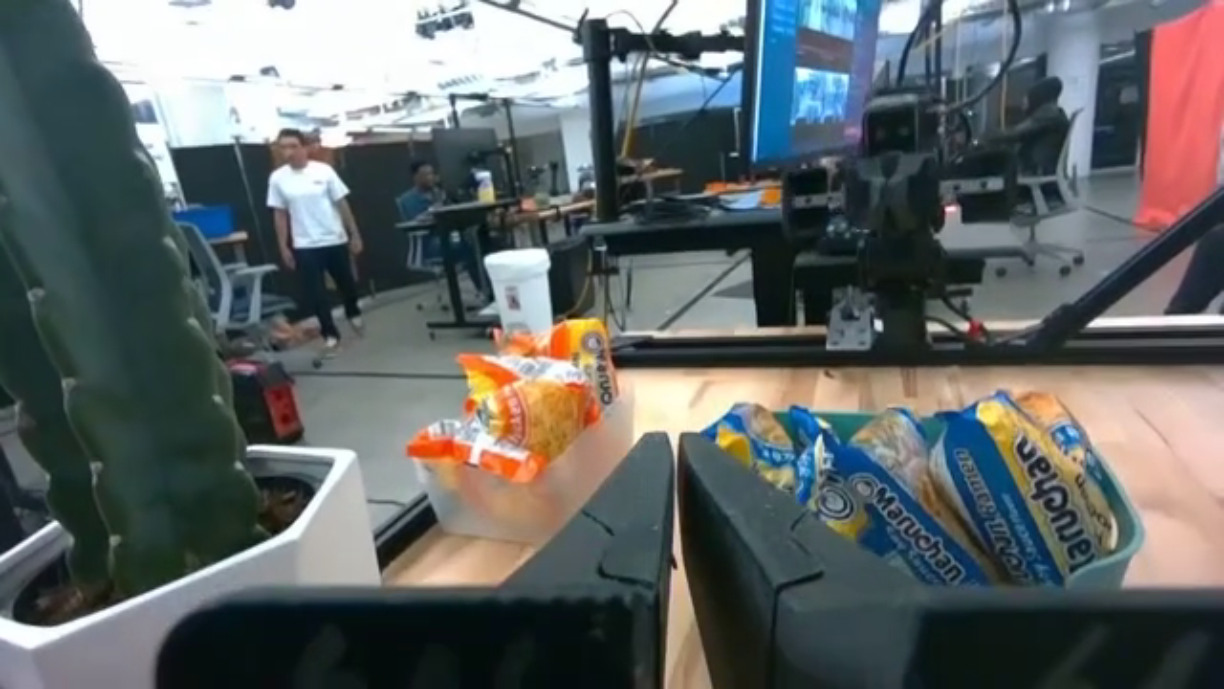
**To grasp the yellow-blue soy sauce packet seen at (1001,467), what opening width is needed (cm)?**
5cm, roughly.

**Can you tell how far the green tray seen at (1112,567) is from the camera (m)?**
Roughly 0.26m from the viewpoint.

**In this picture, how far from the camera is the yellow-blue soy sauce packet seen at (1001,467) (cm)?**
About 28cm.

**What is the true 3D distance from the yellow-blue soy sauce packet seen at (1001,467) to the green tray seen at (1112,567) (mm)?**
Somewhere around 56mm.

